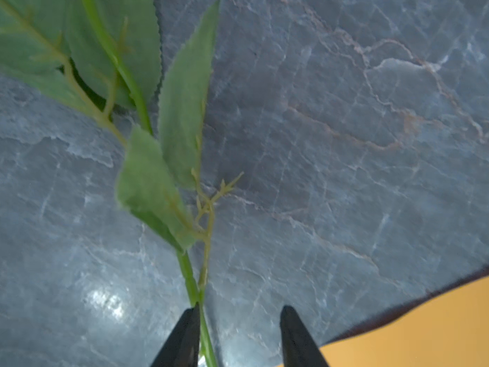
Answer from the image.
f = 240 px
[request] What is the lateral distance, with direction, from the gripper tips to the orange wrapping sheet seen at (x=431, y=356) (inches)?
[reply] Close to 5.0 in to the right.
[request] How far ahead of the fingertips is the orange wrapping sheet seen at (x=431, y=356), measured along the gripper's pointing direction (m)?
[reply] 0.026 m in the pointing direction.
